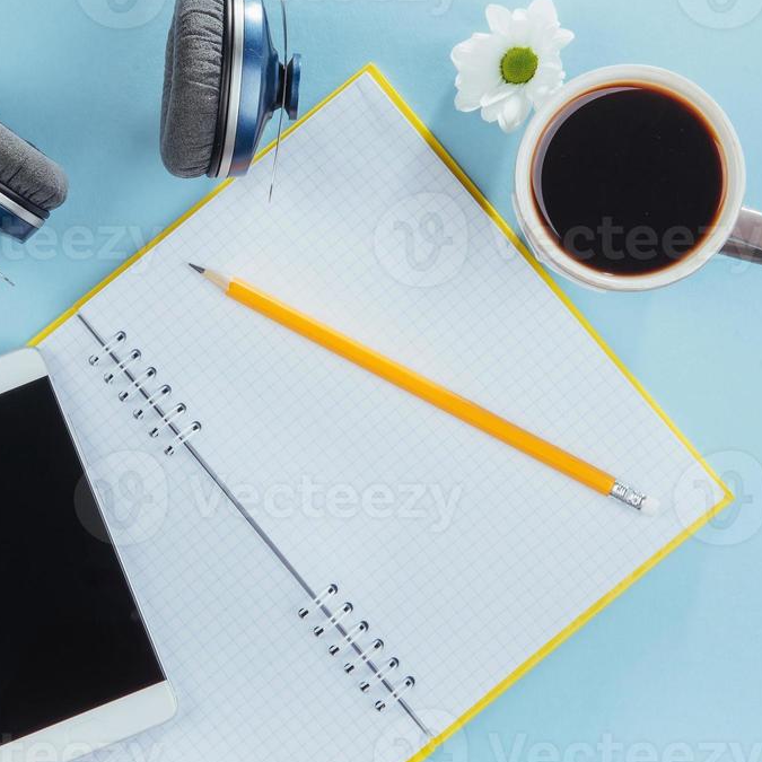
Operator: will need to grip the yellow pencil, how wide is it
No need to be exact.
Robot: 7mm
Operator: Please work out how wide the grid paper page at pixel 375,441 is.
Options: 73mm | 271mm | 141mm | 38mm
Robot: 141mm
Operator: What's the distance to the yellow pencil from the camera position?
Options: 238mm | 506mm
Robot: 506mm
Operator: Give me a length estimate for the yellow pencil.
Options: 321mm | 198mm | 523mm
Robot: 198mm
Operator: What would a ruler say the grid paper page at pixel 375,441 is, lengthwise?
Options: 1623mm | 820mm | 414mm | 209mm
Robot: 209mm
